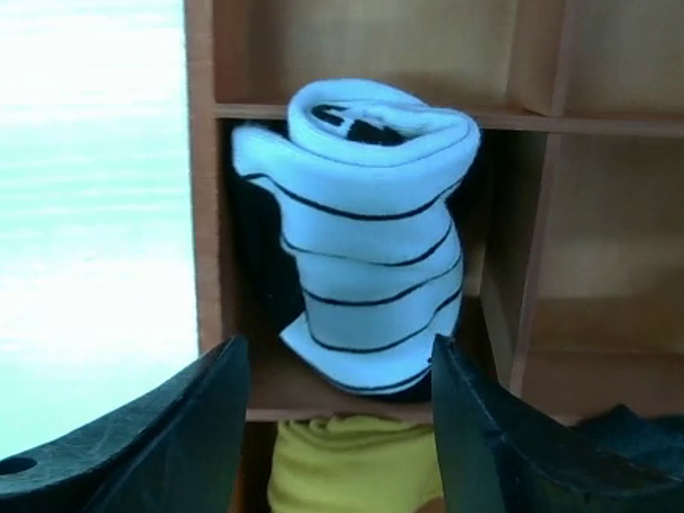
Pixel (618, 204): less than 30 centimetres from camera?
Yes
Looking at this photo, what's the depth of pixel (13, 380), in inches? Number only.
8.9
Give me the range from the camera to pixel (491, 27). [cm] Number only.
18.6
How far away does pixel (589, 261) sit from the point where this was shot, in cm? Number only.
20.9
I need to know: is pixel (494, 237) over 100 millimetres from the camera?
Yes
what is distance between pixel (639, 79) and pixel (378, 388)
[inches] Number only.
4.9
